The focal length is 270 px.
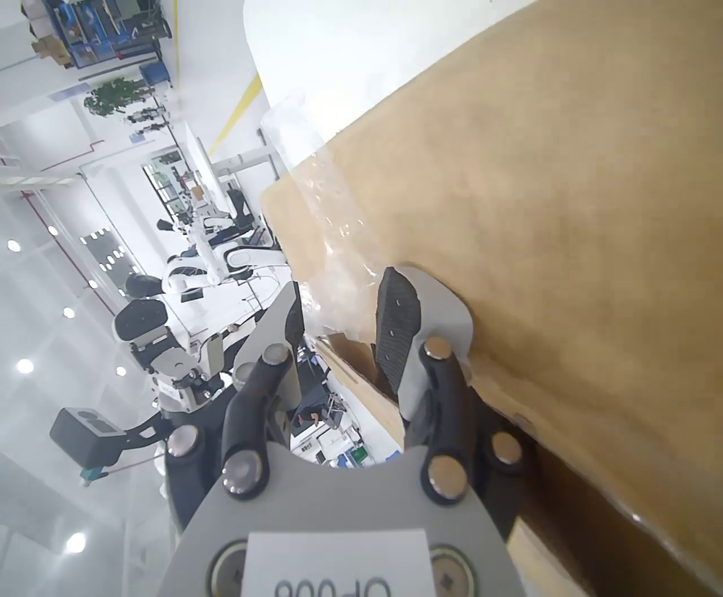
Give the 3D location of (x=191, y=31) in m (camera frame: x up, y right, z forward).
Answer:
(2.739, -1.707, 2.626)

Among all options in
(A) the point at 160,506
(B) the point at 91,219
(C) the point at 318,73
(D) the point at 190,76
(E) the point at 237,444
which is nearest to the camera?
(E) the point at 237,444

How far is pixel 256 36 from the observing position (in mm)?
412

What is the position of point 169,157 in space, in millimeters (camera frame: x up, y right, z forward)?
(3135, -4328, 6192)

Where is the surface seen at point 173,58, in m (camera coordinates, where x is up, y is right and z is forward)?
(3.529, -2.719, 3.815)

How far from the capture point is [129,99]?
491.6cm

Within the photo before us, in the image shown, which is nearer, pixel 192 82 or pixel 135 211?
pixel 192 82

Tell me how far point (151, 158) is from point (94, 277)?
9.874 ft

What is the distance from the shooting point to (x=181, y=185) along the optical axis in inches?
249.00

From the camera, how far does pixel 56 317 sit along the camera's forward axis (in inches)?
177.80

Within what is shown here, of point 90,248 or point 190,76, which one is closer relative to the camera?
point 190,76

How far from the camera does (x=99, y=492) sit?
4.129 metres

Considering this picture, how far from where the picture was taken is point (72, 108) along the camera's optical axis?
4.508 metres

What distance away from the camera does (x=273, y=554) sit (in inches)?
1.93

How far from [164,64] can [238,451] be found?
697.2cm

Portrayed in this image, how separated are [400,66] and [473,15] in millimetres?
80

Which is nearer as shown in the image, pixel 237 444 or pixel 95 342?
pixel 237 444

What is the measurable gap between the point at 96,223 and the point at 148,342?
792.0 centimetres

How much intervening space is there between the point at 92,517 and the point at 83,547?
48.0 centimetres

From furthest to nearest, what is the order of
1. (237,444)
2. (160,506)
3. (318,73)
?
(160,506) > (318,73) > (237,444)

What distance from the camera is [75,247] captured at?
5.536 metres

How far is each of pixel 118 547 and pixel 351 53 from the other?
279.90 inches

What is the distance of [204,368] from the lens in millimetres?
280
